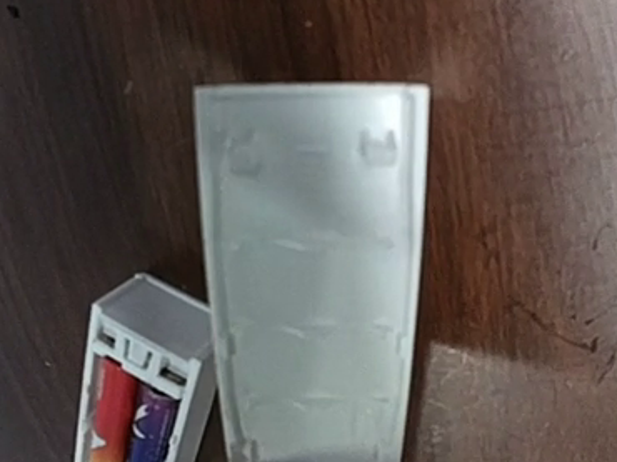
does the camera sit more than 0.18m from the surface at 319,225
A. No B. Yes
A.
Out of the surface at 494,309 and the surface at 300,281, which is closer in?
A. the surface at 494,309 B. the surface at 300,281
B.
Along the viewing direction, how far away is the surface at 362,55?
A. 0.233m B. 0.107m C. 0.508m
B.
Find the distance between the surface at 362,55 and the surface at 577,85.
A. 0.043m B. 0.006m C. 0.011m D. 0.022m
A.
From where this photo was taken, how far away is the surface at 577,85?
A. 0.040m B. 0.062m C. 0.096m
C.
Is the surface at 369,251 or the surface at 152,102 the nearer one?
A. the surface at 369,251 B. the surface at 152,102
A.
